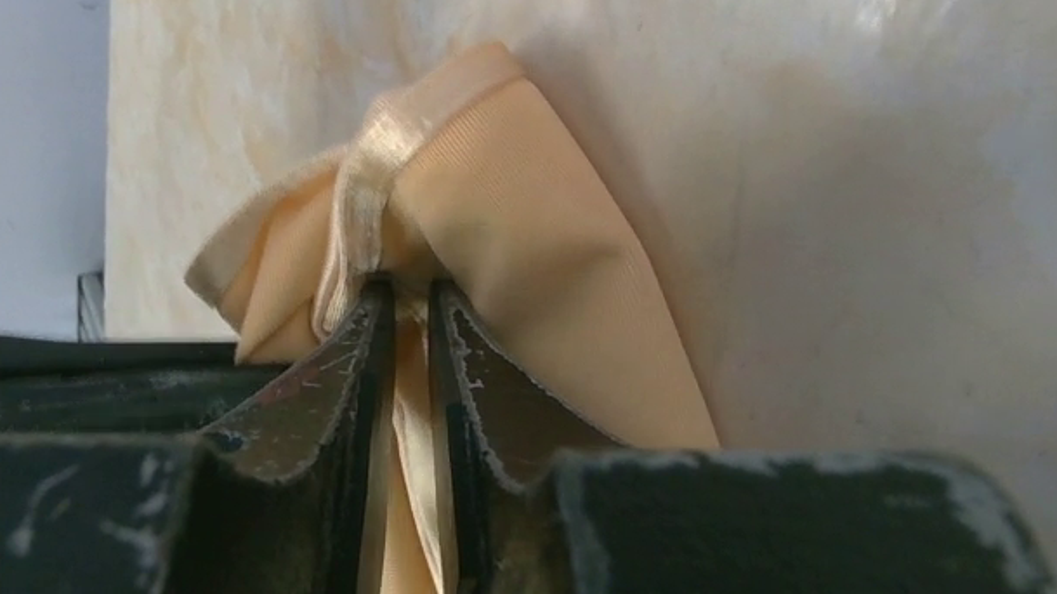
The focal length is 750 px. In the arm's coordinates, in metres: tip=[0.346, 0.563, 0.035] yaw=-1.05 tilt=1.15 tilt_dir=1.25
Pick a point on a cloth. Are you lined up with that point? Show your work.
Cloth: at (460, 193)
Where the gripper would land if it went straight down: (412, 292)
Error right in the image ≈ 0.026 m
Error up in the image ≈ 0.024 m
Image right, in the arm's axes = (cos(yaw), sin(yaw)) = (cos(-1.05), sin(-1.05)) = (0.498, -0.867)
Image up, in the arm's axes = (-sin(yaw), cos(yaw)) = (0.867, 0.498)
Move = error right × image right + error up × image up = 0.026 × (0.498, -0.867) + 0.024 × (0.867, 0.498) = (0.034, -0.011) m
Target = tip + move = (0.346, 0.563) + (0.034, -0.011) = (0.380, 0.552) m
Length of the move = √(0.034² + (-0.011)²) = 0.036 m
Lined up (within 0.02 m)? 0.036 ≥ 0.02, so no
